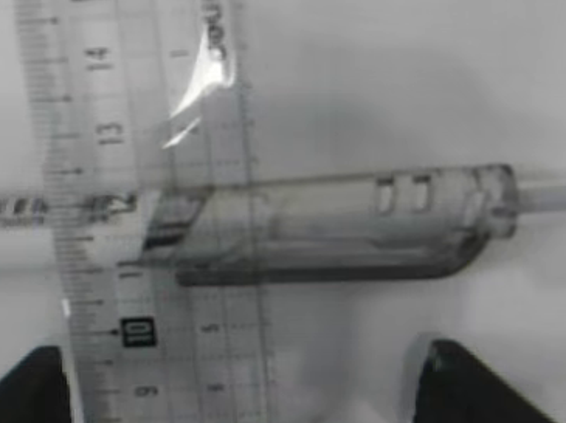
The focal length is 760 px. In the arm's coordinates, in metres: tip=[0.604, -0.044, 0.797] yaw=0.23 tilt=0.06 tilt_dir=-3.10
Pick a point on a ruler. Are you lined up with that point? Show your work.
Ruler: pixel (154, 267)
Where the gripper would land: (239, 365)
Offset right in the picture ≈ -0.013 m
Offset up in the picture ≈ 0.018 m
Picture right, in the arm's axes = (cos(yaw), sin(yaw)) = (cos(0.23), sin(0.23)) = (0.974, 0.228)
Picture up, in the arm's axes = (-sin(yaw), cos(yaw)) = (-0.228, 0.974)
Move = offset right × picture right + offset up × picture up = -0.013 × (0.974, 0.228) + 0.018 × (-0.228, 0.974) = (-0.017, 0.015) m
Goal = tip + move = (0.604, -0.044) + (-0.017, 0.015) = (0.587, -0.029) m
Distance to move = √((-0.017)² + 0.015²) = 0.023 m
Lined up (within 0.02 m)? 0.023 ≥ 0.02, so no
